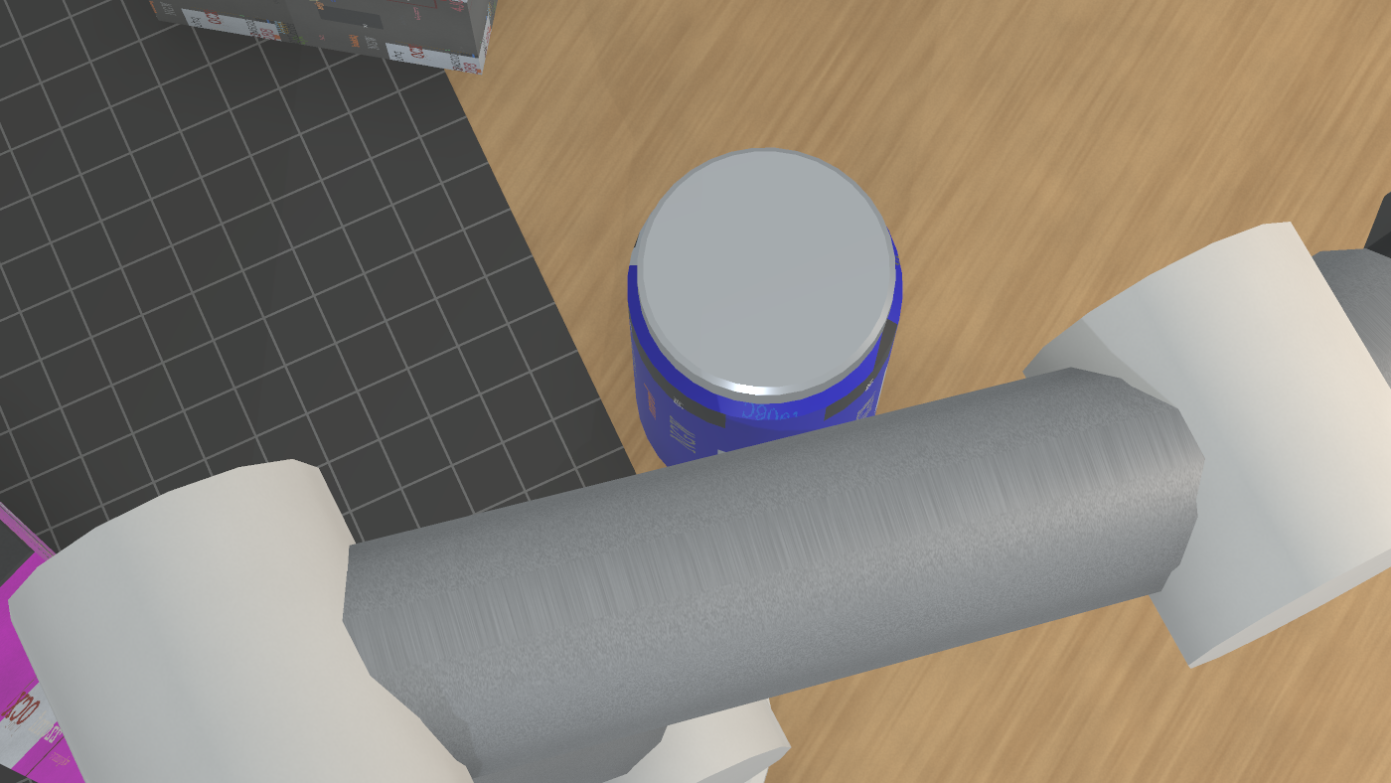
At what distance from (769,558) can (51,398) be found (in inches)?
18.55

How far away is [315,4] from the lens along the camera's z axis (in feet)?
3.30

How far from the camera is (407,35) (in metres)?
1.02

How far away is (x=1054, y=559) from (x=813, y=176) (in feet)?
0.87

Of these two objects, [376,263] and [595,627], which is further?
[376,263]

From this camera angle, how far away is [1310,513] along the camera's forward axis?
63.6 centimetres

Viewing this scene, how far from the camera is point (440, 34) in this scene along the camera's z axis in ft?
3.32

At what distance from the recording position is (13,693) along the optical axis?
77.3 centimetres

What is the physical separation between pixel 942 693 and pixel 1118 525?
1.168 feet

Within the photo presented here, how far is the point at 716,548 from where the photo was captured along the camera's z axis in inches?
24.27

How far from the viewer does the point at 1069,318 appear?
3.353 ft

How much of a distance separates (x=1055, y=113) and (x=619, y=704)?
486 millimetres

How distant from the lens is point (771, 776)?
980mm

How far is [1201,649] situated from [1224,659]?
34.4 centimetres

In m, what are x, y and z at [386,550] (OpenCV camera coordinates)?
(-0.068, 0.035, 0.613)

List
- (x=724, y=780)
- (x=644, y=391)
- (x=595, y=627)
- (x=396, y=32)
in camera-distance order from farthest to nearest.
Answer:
(x=396, y=32)
(x=644, y=391)
(x=724, y=780)
(x=595, y=627)

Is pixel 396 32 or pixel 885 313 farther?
pixel 396 32

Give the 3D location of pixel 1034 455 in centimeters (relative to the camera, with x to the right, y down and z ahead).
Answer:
(7.8, 1.5, 63.7)

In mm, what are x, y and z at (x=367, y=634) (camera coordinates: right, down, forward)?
(-71, 52, 597)

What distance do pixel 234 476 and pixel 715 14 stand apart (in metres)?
0.49

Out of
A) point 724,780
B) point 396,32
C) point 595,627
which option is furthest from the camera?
point 396,32

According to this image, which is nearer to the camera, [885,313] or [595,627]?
[595,627]

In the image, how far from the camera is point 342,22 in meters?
1.02
